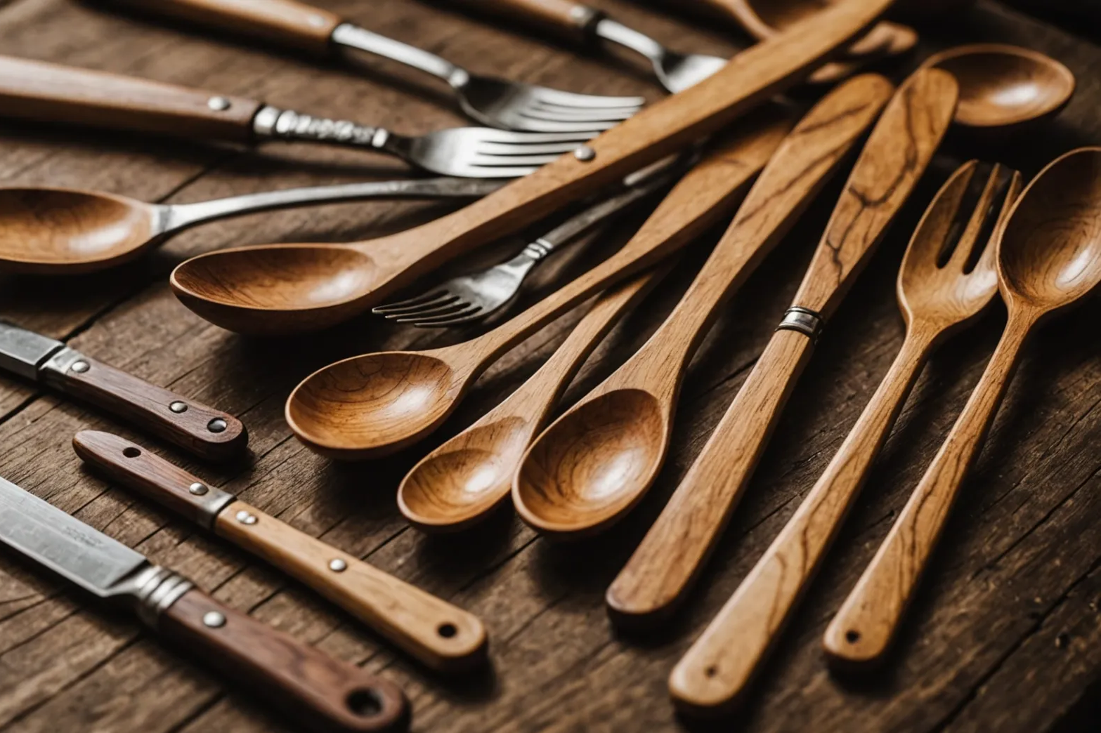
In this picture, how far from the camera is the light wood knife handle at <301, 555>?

45.9 cm

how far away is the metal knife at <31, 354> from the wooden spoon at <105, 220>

6.2 cm

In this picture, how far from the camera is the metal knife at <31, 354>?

51.7 cm

